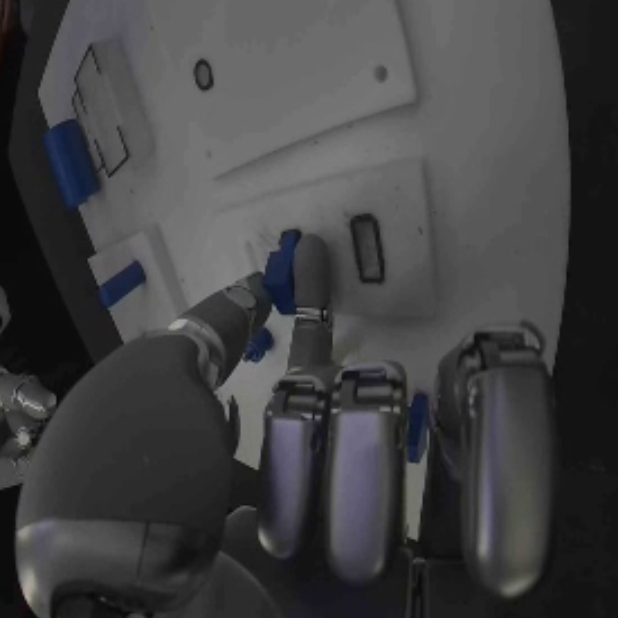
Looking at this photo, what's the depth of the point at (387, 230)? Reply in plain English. The z-distance from the camera to the point at (387, 230) is 11.7 centimetres.
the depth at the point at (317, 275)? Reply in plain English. The camera sees the point at (317, 275) at a depth of 12.3 centimetres.
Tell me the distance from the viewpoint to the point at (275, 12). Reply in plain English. From the viewpoint of this photo, the point at (275, 12) is 9.7 centimetres away.
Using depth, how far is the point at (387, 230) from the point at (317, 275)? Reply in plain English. The point at (317, 275) lies at a distance from the point at (387, 230) of about 3.1 centimetres.
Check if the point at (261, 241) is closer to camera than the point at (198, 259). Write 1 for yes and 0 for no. 1
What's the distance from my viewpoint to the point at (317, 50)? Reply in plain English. Seen from the camera, the point at (317, 50) lies at a depth of 9.8 centimetres.
